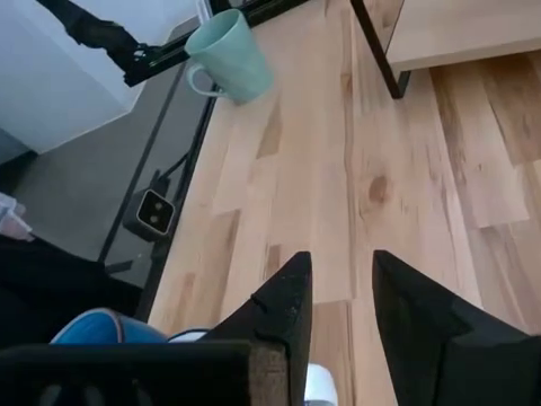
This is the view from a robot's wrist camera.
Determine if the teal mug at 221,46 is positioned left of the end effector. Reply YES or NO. YES
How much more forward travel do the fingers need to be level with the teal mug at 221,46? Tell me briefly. 15.7 in forward.
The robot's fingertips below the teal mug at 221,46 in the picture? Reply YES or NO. YES.
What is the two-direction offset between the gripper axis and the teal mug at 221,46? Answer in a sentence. Shift 4.8 in left and 3.1 in up.
